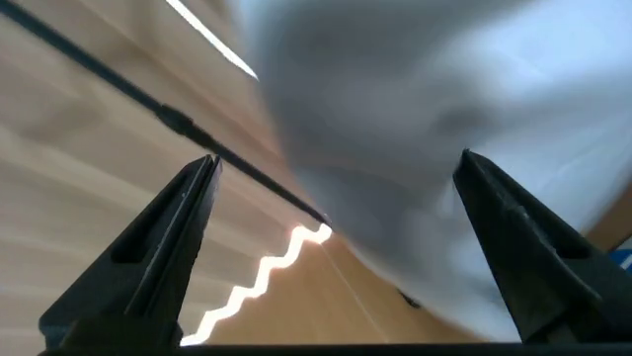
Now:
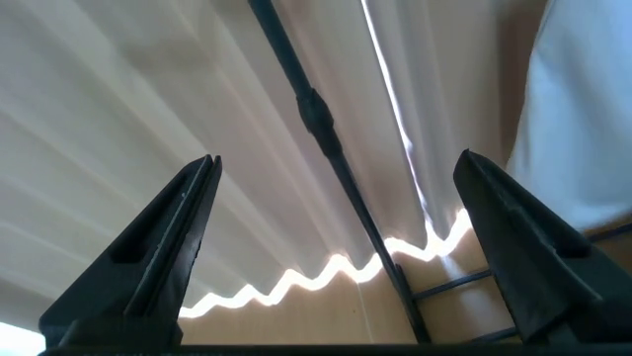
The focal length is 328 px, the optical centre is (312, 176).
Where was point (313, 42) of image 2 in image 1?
[174, 66]
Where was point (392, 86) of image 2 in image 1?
[253, 75]
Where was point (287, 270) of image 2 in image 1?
[261, 259]
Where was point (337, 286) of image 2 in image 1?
[306, 253]
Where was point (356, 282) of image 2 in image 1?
[319, 243]
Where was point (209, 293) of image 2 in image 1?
[206, 311]
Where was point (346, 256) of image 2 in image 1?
[302, 225]
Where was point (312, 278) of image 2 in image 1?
[283, 255]
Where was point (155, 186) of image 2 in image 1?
[106, 234]
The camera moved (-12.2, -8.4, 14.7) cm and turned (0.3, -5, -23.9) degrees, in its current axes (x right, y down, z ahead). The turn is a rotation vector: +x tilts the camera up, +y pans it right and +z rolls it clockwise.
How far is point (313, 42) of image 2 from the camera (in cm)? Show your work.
In image 1: (174, 66)
Lens distortion: small
Without the rotation = (174, 66) rotated by (-0.3, 5, 23.9) degrees = (260, 31)
Shift in x = 260 - 313 = -53 px
Pixels from centre = 260 - 312 = -52 px
Depth = (focal length * move right - pixels from centre * move ahead) / shift = (328 * (-12.2) - (-52) * 14.7) / (-53) = (-4001.6 - (-764.4)) / (-53) = -3237.2 / (-53) = 61.1 cm
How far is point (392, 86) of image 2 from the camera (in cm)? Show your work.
In image 1: (253, 75)
Lens distortion: small
Without the rotation = (253, 75) rotated by (-0.3, 5, 23.9) degrees = (326, 68)
Shift in x = 326 - 392 = -66 px
Pixels from centre = 326 - 312 = 14 px
Depth = (focal length * move right - pixels from centre * move ahead) / shift = (328 * (-12.2) - 14 * 14.7) / (-66) = (-4001.6 - 205.8) / (-66) = -4207.4 / (-66) = 63.7 cm
